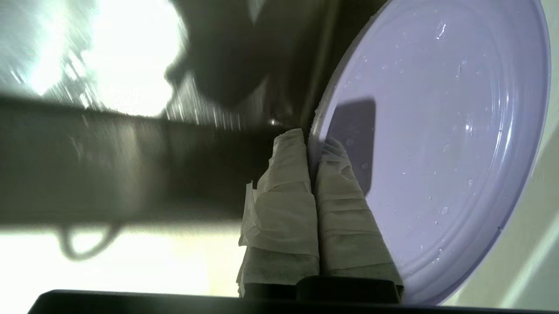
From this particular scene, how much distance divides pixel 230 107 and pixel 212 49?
7.5 centimetres

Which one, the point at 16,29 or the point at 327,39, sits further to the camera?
the point at 327,39

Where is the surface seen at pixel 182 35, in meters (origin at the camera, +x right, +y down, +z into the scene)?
(-0.116, -0.146, 0.328)

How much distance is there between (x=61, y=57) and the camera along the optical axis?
11.59 inches

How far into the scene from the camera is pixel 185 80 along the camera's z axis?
0.347m

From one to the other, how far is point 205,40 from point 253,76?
2.86 inches

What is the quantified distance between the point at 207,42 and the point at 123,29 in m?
0.091

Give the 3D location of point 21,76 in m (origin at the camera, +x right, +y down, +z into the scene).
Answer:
(-0.268, -0.086, 0.286)

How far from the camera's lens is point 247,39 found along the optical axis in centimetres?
35.7

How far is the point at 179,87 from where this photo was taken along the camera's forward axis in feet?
1.138

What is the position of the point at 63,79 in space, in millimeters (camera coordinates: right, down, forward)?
(-237, -86, 301)

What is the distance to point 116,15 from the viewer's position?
29.9cm

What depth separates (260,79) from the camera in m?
0.378

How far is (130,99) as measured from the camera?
1.073ft

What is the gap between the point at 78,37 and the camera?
29.4 centimetres

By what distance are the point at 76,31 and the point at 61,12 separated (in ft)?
0.062

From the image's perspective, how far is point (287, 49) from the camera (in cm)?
37.8

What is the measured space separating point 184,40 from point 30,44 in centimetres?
14.9

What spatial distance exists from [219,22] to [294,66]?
0.112m
